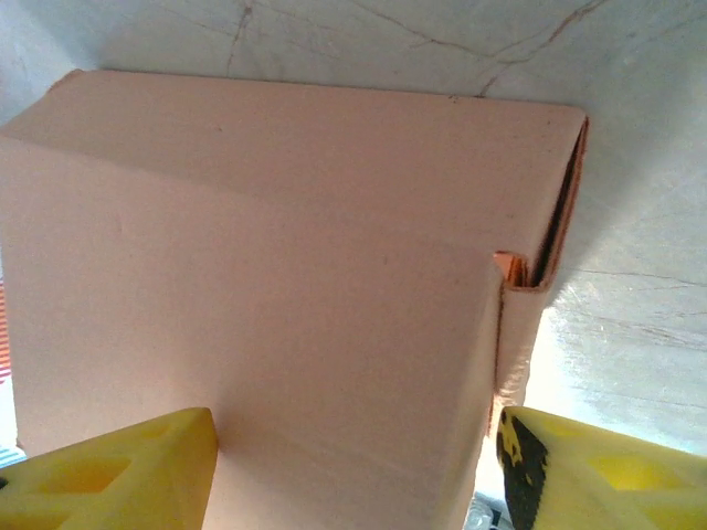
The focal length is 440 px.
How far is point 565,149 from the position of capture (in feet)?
0.258

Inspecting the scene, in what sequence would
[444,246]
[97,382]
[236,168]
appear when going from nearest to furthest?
[444,246] → [236,168] → [97,382]

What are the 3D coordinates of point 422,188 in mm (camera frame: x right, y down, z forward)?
(13, -14, 79)

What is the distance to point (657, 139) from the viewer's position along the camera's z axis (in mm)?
77

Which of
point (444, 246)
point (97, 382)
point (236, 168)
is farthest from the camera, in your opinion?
point (97, 382)

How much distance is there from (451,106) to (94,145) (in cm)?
8.9

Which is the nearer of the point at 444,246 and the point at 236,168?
the point at 444,246

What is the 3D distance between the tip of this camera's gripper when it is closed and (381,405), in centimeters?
1.6

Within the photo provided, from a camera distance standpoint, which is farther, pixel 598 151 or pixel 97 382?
pixel 97 382

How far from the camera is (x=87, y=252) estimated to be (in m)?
0.115

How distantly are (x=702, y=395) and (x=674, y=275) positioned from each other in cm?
7.1

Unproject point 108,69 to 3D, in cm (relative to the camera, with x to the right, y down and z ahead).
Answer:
(-7.9, -6.5, 14.2)

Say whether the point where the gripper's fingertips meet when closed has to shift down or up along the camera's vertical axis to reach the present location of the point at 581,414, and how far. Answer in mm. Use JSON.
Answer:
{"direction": "down", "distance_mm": 37}

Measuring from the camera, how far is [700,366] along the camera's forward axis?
0.130m

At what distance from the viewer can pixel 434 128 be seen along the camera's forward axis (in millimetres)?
88

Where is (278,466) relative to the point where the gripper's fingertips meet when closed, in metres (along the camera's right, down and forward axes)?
(-0.017, 0.009, 0.003)

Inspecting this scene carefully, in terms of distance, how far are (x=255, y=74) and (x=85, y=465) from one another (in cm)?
9.4

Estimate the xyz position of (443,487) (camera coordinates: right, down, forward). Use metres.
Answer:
(0.017, 0.040, 0.078)

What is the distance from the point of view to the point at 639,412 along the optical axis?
17.8cm

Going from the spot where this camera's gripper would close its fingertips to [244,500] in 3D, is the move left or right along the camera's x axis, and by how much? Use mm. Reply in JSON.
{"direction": "left", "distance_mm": 26}

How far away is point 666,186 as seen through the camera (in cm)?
8.4

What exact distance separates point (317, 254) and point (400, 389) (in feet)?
0.094

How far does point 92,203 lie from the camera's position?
0.359 feet

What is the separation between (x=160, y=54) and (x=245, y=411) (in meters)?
0.101

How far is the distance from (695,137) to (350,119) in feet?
0.210

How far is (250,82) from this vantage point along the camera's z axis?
0.368 ft

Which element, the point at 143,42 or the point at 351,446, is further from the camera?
the point at 143,42
